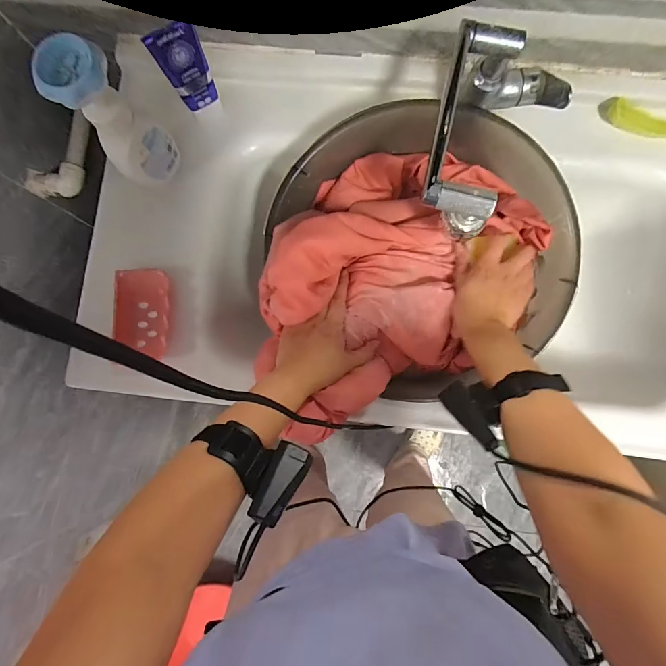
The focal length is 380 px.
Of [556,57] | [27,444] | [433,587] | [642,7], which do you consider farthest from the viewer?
[27,444]

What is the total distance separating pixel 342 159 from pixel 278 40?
197 mm

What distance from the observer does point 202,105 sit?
533 millimetres

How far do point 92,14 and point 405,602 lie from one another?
2.594 feet

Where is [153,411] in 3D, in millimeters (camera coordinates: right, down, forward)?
(-530, 233, 1131)

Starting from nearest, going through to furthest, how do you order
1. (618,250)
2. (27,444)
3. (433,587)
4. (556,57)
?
(433,587), (556,57), (618,250), (27,444)

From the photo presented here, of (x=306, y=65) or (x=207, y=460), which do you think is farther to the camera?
(x=306, y=65)

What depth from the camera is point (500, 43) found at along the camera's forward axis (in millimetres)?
384

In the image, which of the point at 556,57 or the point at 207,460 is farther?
the point at 556,57

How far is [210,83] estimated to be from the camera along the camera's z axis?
51.6 cm

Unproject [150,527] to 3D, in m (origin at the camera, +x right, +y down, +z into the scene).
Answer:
(-0.126, 0.135, 0.266)

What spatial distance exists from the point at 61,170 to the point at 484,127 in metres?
0.644

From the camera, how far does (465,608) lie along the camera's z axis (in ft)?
0.841

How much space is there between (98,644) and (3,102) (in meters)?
0.739

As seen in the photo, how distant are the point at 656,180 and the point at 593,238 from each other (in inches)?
4.41

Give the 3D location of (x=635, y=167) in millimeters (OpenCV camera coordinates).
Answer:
(438, -240, 553)

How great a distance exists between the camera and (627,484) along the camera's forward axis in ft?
0.970

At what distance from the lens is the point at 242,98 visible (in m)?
0.559

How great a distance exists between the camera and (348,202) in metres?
0.524

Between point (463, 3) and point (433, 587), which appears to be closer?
point (433, 587)

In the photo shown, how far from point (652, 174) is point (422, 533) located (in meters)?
0.588

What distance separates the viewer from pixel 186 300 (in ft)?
1.765

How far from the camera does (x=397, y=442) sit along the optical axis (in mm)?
1331
